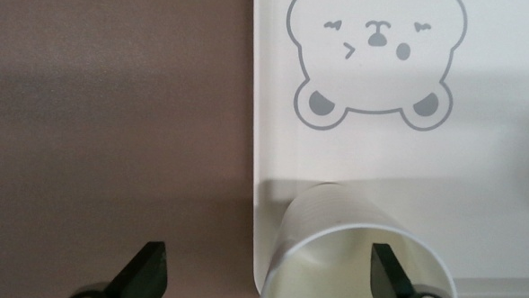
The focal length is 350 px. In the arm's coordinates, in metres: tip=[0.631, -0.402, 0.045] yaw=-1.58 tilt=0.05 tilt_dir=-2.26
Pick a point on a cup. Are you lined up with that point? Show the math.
Cup: at (316, 297)
Where the gripper would land: (268, 261)
Offset right in the image ≈ 0.025 m
Offset up in the image ≈ -0.035 m
Image right, in the arm's axes = (cos(yaw), sin(yaw)) = (cos(-1.58), sin(-1.58)) = (-0.009, -1.000)
Image up, in the arm's axes = (-sin(yaw), cos(yaw)) = (1.000, -0.009)
Move = offset right × image right + offset up × image up = 0.025 × (-0.009, -1.000) + (-0.035) × (1.000, -0.009) = (-0.035, -0.025) m
New position = tip + move = (0.631, -0.402) + (-0.035, -0.025) = (0.596, -0.427) m
Distance to move = √((-0.035)² + (-0.025)²) = 0.043 m
Lined up (within 0.02 m)? 0.043 ≥ 0.02, so no
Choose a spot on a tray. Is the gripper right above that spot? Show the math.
Tray: at (414, 67)
Where the gripper would land: (268, 261)
Offset right in the image ≈ 0.086 m
Offset up in the image ≈ 0.092 m
Image right, in the arm's axes = (cos(yaw), sin(yaw)) = (cos(-1.58), sin(-1.58)) = (-0.009, -1.000)
Image up, in the arm's axes = (-sin(yaw), cos(yaw)) = (1.000, -0.009)
Move = offset right × image right + offset up × image up = 0.086 × (-0.009, -1.000) + 0.092 × (1.000, -0.009) = (0.091, -0.087) m
New position = tip + move = (0.631, -0.402) + (0.091, -0.087) = (0.722, -0.489) m
Distance to move = √(0.091² + (-0.087)²) = 0.126 m
Lined up (within 0.02 m)? 0.126 ≥ 0.02, so no
